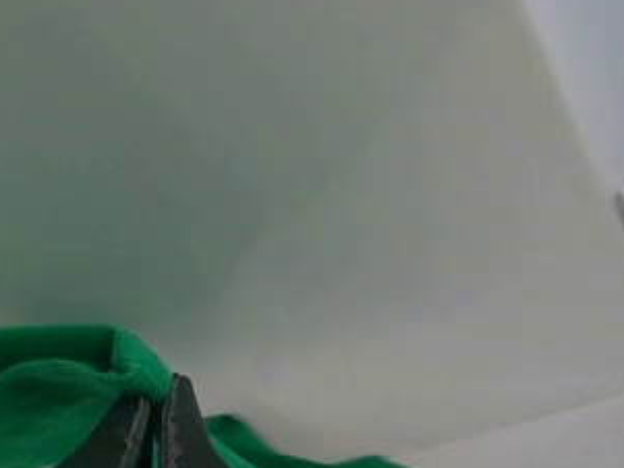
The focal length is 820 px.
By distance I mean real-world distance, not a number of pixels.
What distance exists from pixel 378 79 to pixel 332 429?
569 mm

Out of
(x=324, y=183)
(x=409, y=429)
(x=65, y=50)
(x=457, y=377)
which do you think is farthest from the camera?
(x=409, y=429)

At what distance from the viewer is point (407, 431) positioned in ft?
3.258

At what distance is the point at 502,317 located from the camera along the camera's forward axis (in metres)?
0.763

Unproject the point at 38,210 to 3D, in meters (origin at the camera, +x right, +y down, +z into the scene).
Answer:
(-0.182, -0.016, 0.526)

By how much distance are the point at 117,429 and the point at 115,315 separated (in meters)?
0.564

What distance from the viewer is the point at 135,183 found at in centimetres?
52.0

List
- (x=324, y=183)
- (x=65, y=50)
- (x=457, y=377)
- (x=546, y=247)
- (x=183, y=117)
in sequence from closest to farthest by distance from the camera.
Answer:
(x=65, y=50)
(x=183, y=117)
(x=324, y=183)
(x=546, y=247)
(x=457, y=377)

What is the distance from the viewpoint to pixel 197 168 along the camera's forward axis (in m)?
0.519

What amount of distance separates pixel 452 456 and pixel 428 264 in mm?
491

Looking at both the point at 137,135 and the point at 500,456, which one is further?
the point at 500,456

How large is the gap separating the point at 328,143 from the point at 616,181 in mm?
292

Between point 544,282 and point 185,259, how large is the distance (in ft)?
1.016

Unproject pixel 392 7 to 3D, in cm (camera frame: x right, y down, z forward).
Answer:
(4.0, -11.6, 44.0)

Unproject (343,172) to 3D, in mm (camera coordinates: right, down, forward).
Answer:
(19, -39, 545)

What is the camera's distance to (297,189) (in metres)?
0.552

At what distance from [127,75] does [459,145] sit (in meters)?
0.219

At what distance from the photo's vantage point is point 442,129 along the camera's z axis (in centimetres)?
52.7

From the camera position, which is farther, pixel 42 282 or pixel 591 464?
pixel 591 464

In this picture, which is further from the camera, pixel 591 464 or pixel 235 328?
pixel 591 464

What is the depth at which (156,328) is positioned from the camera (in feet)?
2.243

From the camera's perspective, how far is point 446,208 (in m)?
0.600

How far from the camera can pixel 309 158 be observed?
52.7cm
